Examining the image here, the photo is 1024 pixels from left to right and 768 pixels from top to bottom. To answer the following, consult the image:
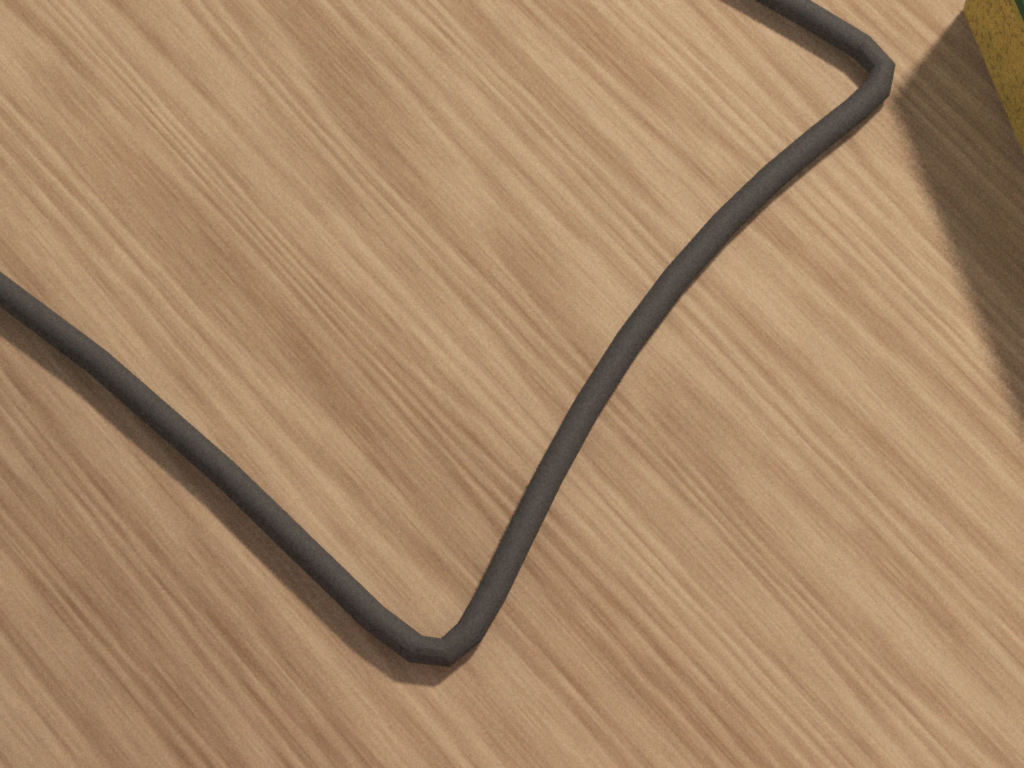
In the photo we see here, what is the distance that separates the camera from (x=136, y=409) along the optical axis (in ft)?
1.86

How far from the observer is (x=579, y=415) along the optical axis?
566mm

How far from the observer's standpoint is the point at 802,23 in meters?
0.61

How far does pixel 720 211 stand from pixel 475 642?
11.3cm

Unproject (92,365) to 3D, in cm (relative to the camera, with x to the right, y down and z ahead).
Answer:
(-9.0, -0.4, 57.0)

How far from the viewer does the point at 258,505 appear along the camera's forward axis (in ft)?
1.82

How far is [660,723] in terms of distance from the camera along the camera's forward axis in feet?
1.79

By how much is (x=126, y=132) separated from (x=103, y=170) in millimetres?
11

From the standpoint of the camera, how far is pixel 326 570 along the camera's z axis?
55.1 centimetres

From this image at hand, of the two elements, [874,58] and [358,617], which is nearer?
[358,617]

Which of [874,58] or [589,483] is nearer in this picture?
[589,483]

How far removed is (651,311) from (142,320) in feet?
0.36

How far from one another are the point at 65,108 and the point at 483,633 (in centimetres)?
15.8

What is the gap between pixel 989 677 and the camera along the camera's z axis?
1.801 feet

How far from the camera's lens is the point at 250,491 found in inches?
21.96

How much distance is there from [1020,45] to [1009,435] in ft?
0.28

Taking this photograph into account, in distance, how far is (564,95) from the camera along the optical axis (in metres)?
0.60

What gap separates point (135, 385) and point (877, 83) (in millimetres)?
179

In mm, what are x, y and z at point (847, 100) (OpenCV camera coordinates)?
(75, -64, 599)

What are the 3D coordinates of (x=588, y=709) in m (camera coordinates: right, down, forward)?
(0.016, 0.067, 0.545)

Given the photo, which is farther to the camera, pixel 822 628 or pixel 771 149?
pixel 771 149
